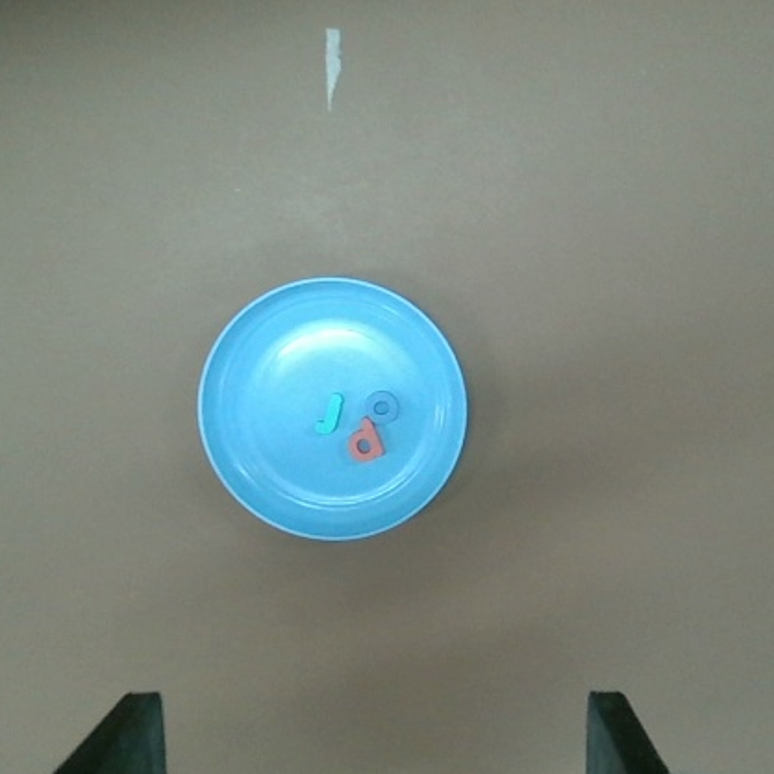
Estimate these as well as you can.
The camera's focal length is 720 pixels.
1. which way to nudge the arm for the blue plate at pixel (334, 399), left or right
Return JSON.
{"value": "left"}
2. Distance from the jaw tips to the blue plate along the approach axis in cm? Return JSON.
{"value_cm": 38.8}
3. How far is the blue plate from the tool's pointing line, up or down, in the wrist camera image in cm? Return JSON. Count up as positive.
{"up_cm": 5.6}
